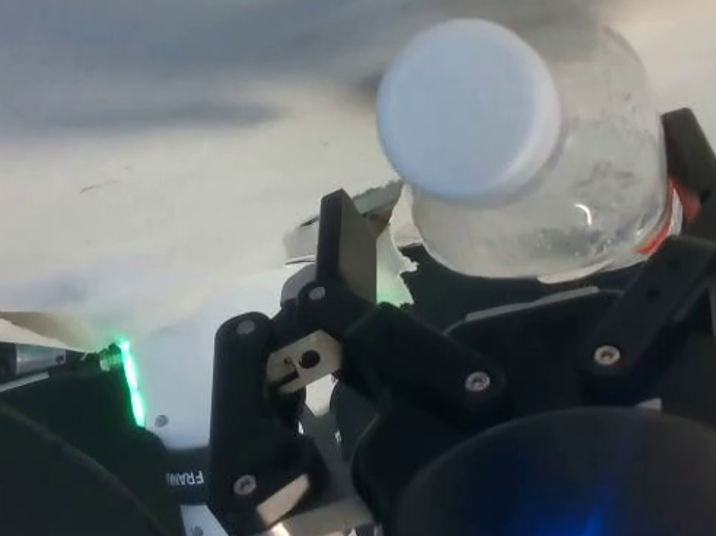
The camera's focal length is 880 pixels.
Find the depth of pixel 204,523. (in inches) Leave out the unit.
22.6
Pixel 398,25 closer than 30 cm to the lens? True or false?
True.
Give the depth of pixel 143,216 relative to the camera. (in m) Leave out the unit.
0.383
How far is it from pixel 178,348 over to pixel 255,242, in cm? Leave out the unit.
11.0
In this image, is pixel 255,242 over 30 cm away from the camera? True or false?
True.
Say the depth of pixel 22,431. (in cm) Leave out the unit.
81.8
